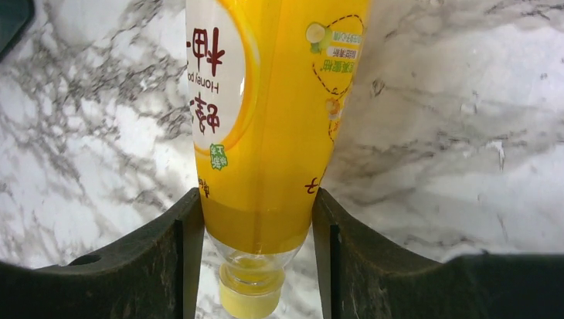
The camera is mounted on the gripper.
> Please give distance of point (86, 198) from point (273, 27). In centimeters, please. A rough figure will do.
32 centimeters
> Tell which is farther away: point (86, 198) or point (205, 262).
point (86, 198)
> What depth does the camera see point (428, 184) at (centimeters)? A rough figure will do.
16 centimeters
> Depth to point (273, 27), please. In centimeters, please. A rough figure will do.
9 centimeters
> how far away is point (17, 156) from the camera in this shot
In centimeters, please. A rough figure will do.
41 centimeters
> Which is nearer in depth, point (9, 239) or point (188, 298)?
point (188, 298)
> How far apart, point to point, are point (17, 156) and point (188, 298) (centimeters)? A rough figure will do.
44 centimeters
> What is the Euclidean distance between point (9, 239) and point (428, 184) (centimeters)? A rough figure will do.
56 centimeters
